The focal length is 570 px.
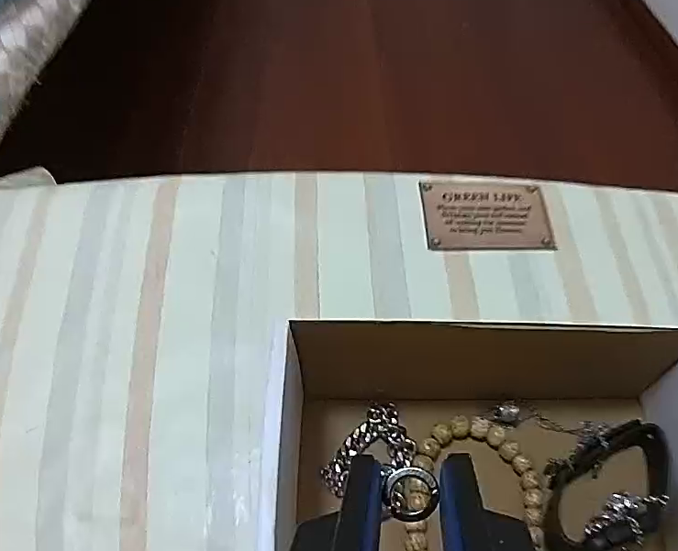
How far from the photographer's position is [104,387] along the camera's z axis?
258 millimetres

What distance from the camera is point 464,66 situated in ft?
3.707

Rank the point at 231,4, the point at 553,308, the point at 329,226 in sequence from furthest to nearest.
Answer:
the point at 231,4
the point at 329,226
the point at 553,308

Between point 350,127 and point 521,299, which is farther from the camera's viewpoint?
point 350,127

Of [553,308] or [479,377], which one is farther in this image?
[553,308]

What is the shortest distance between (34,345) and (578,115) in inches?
43.01

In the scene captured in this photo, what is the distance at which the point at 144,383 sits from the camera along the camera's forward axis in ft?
0.852

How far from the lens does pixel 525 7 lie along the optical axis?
1307mm

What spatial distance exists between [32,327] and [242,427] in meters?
0.135

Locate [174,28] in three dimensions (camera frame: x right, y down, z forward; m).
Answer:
(-0.400, -0.586, 1.210)

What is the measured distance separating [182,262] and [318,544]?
0.772 feet

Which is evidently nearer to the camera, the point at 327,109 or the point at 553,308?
the point at 553,308

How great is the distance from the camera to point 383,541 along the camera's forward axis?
0.219 meters

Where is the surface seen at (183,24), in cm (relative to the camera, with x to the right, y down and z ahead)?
(-38.1, -60.1, 122.0)

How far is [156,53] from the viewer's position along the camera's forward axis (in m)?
1.147

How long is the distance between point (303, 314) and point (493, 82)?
3.225ft

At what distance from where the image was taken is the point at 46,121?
1028mm

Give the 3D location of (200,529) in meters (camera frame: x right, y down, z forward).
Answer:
(-0.063, 0.108, 0.222)

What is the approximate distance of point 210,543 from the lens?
21.8 centimetres

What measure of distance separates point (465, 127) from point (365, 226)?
782 millimetres

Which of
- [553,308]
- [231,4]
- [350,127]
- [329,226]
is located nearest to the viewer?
[553,308]

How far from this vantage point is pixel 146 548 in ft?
0.708

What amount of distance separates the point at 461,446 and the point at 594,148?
0.947 meters
